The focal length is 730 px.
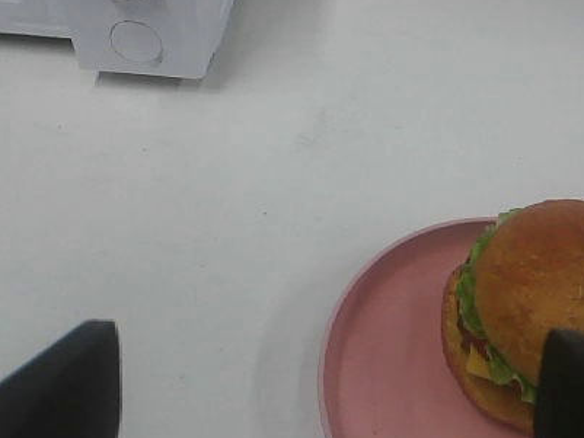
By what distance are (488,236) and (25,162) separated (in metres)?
0.31

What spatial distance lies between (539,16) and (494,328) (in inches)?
14.59

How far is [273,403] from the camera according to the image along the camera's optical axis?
0.38 metres

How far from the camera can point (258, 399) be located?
383 millimetres

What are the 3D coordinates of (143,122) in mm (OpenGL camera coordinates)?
(-105, 68, -521)

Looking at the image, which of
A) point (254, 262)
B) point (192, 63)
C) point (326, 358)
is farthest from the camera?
point (192, 63)

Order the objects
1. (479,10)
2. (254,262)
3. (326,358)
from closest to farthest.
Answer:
(326,358)
(254,262)
(479,10)

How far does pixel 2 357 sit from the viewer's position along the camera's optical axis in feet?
1.32

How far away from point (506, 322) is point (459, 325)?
0.153 ft

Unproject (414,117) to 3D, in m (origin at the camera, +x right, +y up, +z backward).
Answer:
(0.089, 0.074, -0.520)

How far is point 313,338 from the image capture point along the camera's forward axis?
40.5cm

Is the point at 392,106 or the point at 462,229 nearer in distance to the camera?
the point at 462,229

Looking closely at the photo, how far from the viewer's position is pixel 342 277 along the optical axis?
1.413ft

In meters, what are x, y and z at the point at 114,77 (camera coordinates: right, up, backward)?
(-0.133, 0.106, -0.554)

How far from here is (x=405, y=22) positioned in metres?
0.60

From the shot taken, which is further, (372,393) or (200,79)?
(200,79)

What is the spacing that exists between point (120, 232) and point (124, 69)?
13.8 centimetres

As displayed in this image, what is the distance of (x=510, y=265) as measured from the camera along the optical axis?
12.94 inches

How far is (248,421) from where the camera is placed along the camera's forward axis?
1.233 feet

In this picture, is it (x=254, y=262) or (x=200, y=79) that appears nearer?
(x=254, y=262)

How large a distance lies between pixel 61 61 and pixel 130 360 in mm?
271

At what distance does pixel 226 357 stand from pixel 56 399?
312 millimetres

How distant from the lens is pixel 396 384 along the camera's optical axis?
37.8 centimetres
